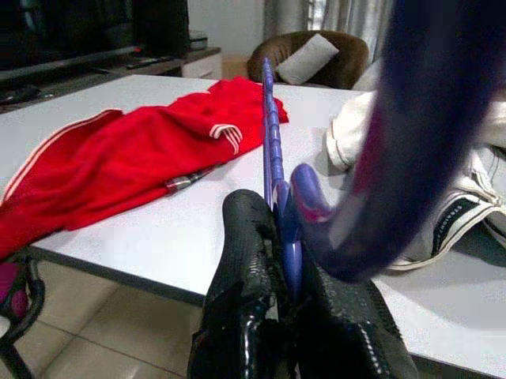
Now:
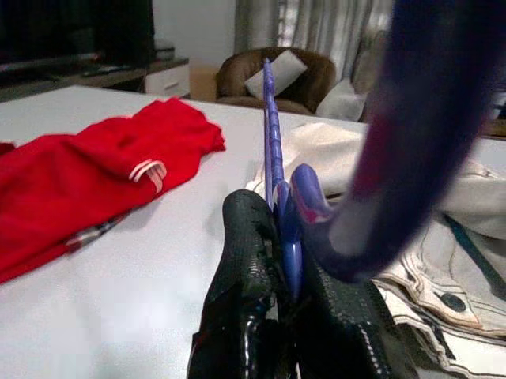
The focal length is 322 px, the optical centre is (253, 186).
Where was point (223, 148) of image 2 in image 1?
[287, 120]
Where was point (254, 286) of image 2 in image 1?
on the gripper
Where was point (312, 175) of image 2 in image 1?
on the gripper
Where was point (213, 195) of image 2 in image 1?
[288, 154]
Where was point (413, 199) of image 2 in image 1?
on the gripper
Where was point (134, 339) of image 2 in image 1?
hidden
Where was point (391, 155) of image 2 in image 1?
on the gripper
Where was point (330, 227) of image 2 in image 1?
on the gripper
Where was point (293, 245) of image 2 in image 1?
on the gripper
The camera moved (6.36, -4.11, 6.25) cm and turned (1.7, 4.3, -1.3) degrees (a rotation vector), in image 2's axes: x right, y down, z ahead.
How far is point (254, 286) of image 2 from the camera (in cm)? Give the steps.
Same point in image 1: it moves with the camera, so can't triangulate
Depth ≈ 6.1 cm
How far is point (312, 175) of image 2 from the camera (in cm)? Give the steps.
Same point in image 1: it moves with the camera, so can't triangulate
Depth ≈ 7.8 cm
